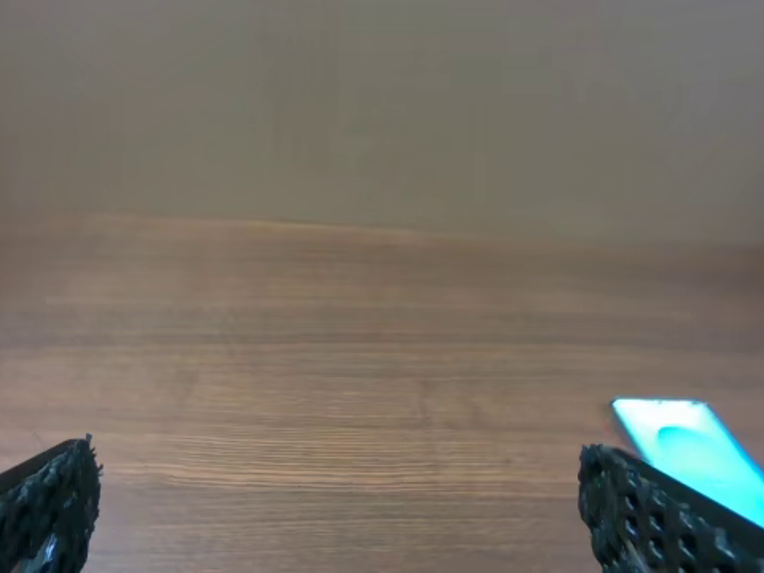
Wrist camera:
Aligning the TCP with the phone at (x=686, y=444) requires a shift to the right.
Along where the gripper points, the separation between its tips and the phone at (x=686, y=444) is 18.8 cm.
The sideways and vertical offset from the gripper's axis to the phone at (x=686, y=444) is 22.4 cm right and 17.0 cm down.
